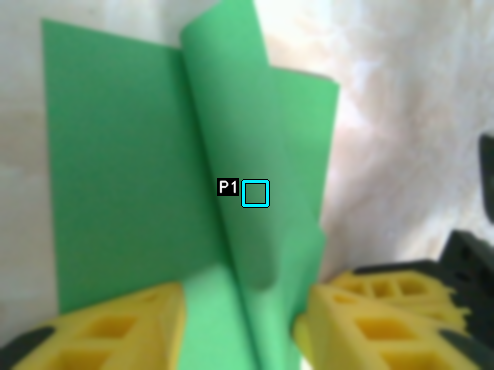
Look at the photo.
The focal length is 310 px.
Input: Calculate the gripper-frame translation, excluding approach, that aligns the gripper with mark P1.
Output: 0.1 inches to the right, 1.0 inches up
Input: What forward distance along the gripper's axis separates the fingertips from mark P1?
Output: 0.8 inches
